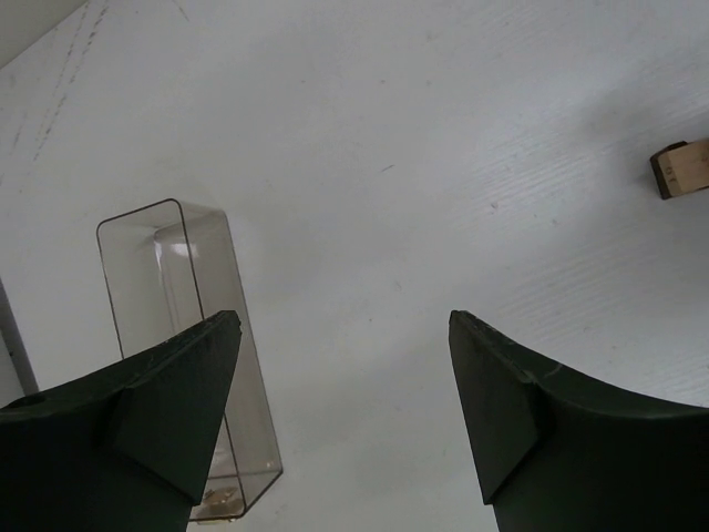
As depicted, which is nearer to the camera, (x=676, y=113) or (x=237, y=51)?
(x=676, y=113)

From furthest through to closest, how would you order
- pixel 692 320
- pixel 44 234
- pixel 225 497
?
pixel 44 234 > pixel 225 497 > pixel 692 320

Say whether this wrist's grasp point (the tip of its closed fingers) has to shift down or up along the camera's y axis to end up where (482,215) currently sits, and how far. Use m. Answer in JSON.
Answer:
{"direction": "up", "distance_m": 0.056}

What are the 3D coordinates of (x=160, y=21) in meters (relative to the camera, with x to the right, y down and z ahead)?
(-0.172, -0.218, 0.373)

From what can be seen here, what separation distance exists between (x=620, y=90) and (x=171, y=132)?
1.135 feet

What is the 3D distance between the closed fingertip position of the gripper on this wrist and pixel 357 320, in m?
0.183

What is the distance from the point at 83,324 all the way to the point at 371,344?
279mm

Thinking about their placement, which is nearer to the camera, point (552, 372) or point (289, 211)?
point (552, 372)

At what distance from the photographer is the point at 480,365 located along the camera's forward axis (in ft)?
0.355

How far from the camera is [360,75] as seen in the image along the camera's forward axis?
1.070 ft

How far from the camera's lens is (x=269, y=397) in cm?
35.3

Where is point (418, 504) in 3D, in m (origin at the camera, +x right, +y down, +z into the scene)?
(0.045, 0.174, 0.322)

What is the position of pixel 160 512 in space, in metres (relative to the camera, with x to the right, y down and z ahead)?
(-0.042, 0.051, 0.092)

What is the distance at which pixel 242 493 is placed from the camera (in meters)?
0.296

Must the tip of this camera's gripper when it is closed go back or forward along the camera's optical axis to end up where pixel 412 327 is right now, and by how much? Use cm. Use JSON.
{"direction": "forward", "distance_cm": 17.1}

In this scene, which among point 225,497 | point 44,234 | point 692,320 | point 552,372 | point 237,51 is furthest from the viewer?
point 44,234

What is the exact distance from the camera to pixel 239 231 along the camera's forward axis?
14.04 inches

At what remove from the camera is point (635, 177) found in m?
0.279

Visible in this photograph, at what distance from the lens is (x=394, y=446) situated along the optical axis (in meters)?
0.326

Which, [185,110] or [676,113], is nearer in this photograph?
[676,113]

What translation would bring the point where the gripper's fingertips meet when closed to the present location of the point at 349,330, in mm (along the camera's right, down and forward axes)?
(0, 29, 184)

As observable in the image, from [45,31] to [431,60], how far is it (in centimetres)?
36.9

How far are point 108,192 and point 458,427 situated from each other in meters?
0.362

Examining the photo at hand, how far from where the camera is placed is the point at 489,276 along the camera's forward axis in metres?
0.305

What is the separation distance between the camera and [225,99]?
358mm

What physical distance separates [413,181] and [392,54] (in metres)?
0.096

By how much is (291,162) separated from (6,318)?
347mm
